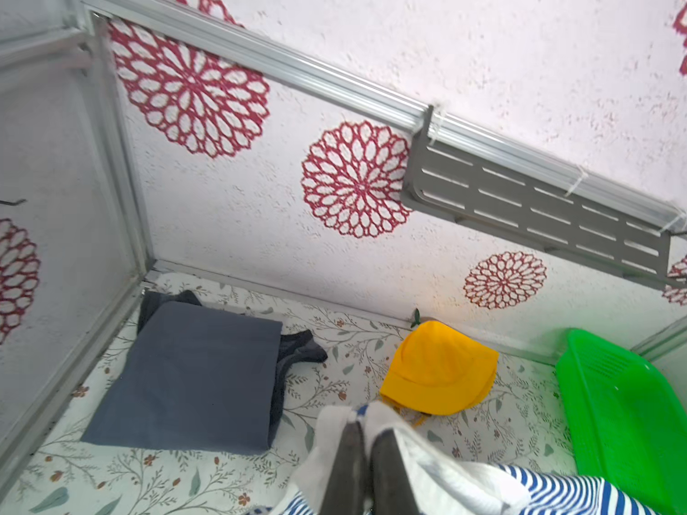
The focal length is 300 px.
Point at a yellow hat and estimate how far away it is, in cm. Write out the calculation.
Location: (436, 369)
Edges: (395, 353), (484, 398)
Apparent size = √((484 - 395)² + (398 - 353)²) = 100 px
True size ≈ 19.8 cm
Depth = focal length · true size / apparent size = 300 · 19.8 / 100 = 59.4 cm
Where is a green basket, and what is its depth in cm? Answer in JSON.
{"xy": [645, 444], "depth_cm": 68.9}
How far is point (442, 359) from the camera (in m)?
0.64
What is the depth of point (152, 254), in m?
0.63
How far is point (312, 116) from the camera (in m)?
0.46
